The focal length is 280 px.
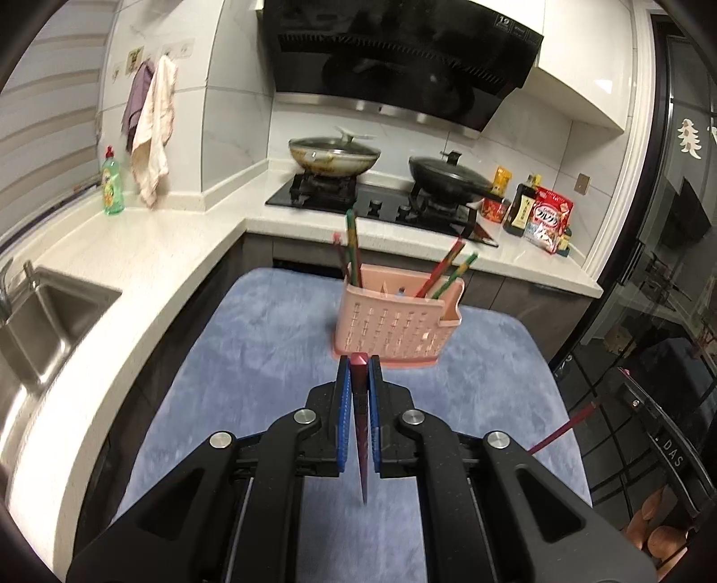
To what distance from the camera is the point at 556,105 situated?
86.2 centimetres

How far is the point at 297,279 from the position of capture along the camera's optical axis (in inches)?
23.24

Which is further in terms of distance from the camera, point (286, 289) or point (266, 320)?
point (286, 289)

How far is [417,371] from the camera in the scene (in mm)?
444

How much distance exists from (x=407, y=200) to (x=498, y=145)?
1.855 ft

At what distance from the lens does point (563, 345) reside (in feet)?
3.298

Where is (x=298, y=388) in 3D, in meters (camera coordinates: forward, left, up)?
(0.373, 0.087, -0.140)

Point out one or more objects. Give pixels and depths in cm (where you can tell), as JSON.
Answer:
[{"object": "blue fleece mat", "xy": [251, 359], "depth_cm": 39.6}, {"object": "dark red chopstick", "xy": [361, 426]}, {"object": "steel sink", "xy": [41, 323]}, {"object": "hob", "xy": [381, 202]}, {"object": "white L-shaped counter", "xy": [148, 269], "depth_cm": 42.6}, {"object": "pink slotted utensil holder", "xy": [397, 325], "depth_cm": 38.5}]

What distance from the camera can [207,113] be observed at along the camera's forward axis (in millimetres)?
531

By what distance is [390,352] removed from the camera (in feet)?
1.390

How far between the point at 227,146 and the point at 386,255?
60.9 centimetres

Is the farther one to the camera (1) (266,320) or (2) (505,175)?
(2) (505,175)

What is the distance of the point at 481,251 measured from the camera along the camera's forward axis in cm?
77.3

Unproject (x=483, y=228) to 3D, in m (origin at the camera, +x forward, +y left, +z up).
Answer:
(0.938, -0.464, 0.231)

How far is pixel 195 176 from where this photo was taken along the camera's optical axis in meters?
0.613

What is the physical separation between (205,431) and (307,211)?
0.640 m

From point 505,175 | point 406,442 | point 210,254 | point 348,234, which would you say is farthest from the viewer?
point 505,175

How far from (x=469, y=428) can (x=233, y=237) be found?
642 millimetres
